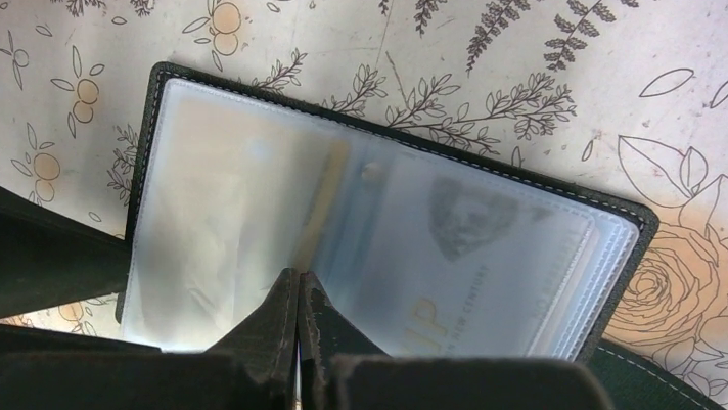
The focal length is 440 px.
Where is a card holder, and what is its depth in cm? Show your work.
Pixel: (473, 257)
Edges: (131, 196), (599, 334)
Size in pixels = sqrt((599 - 131)**2 + (334 - 196)**2) = 488 px
Actual size ~ 15.7 cm
Depth = focal length * actual size / size in pixels = 440 * 15.7 / 488 = 14.2 cm
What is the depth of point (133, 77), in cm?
15.7
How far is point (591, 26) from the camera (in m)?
0.119
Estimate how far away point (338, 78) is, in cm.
13.9
